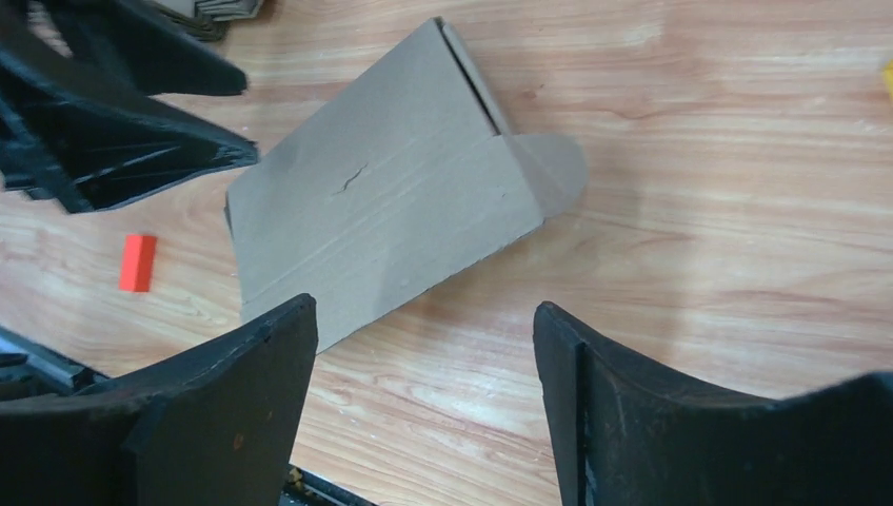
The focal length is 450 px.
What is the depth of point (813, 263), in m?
0.197
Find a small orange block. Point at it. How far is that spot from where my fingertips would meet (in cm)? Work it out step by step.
Where the fingertips would meet: at (423, 305), depth: about 14.9 cm
Small orange block: at (135, 279), depth: about 39.2 cm
Forward = object depth - fingertip depth = 39.2 - 14.9 = 24.3 cm
Right of the fingertips: about -26.2 cm
Down from the fingertips: about 0.8 cm
Distance = sqrt(forward^2 + right^2 + down^2) = sqrt(24.3^2 + (-26.2)^2 + 0.8^2) = 35.7 cm
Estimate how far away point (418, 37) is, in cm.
23.9
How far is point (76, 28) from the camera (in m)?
0.205
